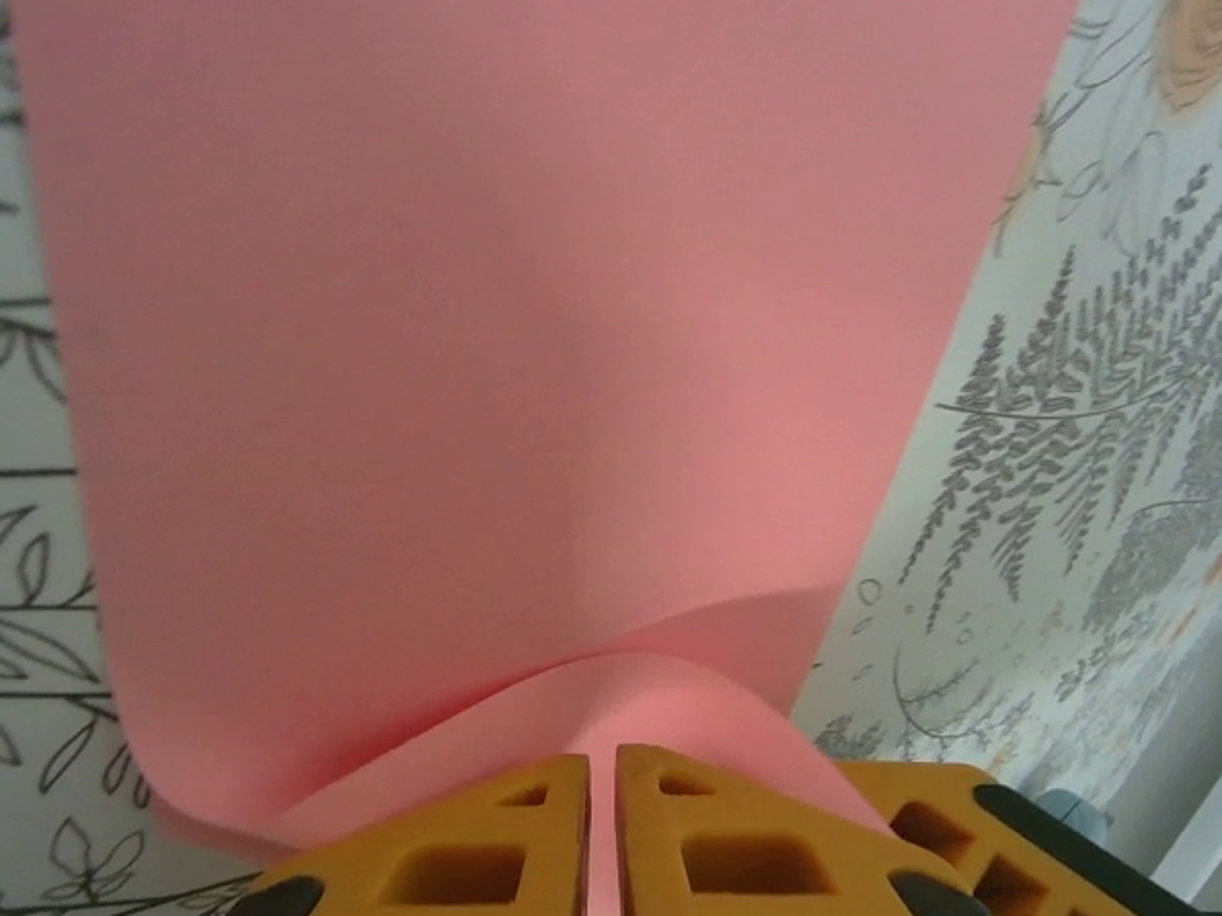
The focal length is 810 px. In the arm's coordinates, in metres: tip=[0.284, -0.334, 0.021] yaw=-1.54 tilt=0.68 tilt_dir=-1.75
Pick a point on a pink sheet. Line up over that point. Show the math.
Pink sheet: pixel (506, 327)
Going straight down, the gripper lands at: (565, 748)
Error right in the picture ~ -0.002 m
Error up in the picture ~ 0.054 m
Picture right, in the arm's axes = (cos(yaw), sin(yaw)) = (cos(-1.54), sin(-1.54)) = (0.031, -1.000)
Picture up, in the arm's axes = (-sin(yaw), cos(yaw)) = (1.000, 0.031)
Move = error right * picture right + error up * picture up = -0.002 * (0.031, -1.000) + 0.054 * (1.000, 0.031) = (0.054, 0.004) m
Goal = tip + move = (0.284, -0.334) + (0.054, 0.004) = (0.338, -0.330) m
Length of the move = sqrt(0.054**2 + 0.004**2) = 0.054 m
Already lined up (within 0.02 m)? 0.054 >= 0.02, so no
